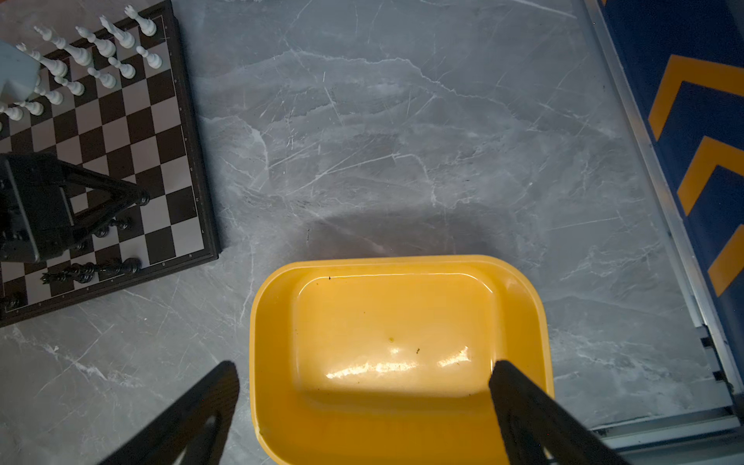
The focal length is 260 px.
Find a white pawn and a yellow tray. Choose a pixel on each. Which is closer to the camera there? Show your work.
White pawn: pixel (153, 59), depth ≈ 31.6 cm
Yellow tray: pixel (381, 340), depth ≈ 27.4 cm
Depths: 27.4 < 31.6
Answer: yellow tray
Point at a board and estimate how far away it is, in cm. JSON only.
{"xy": [122, 131], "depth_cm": 32.4}
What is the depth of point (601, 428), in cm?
24.3
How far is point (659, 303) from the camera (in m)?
0.243
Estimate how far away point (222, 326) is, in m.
0.306
